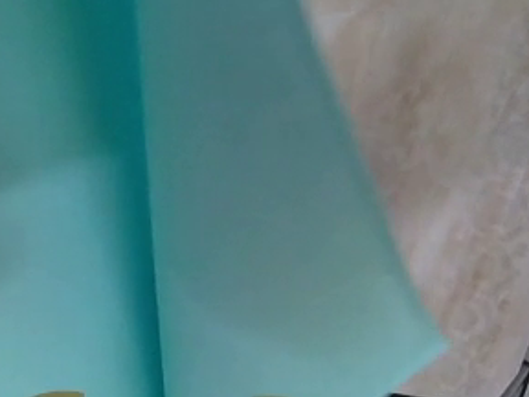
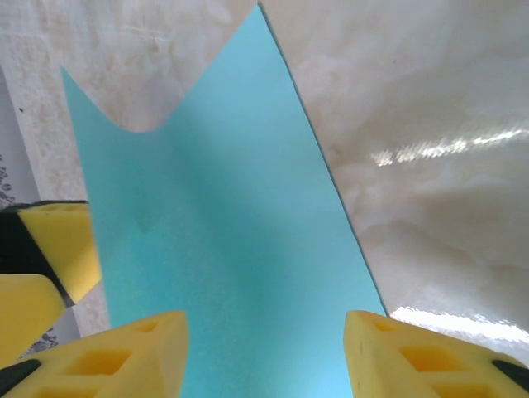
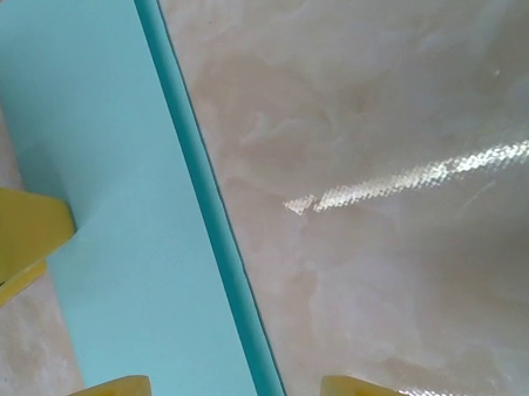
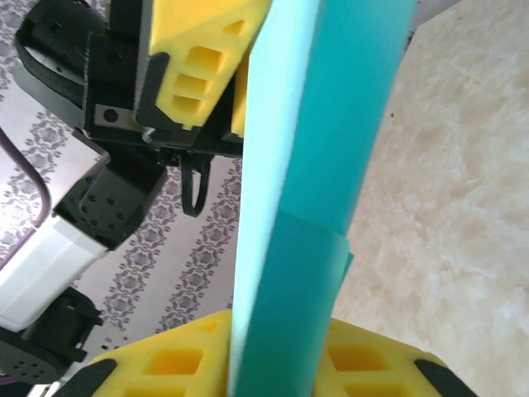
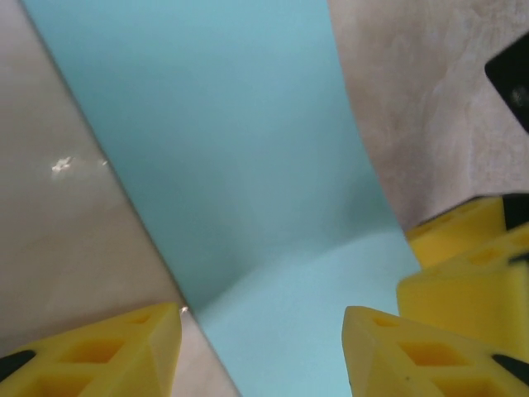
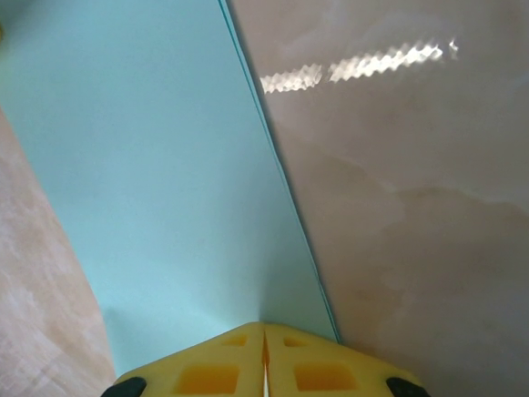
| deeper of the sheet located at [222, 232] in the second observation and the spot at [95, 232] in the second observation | sheet located at [222, 232] in the second observation |
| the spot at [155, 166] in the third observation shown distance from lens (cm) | 17.6 |
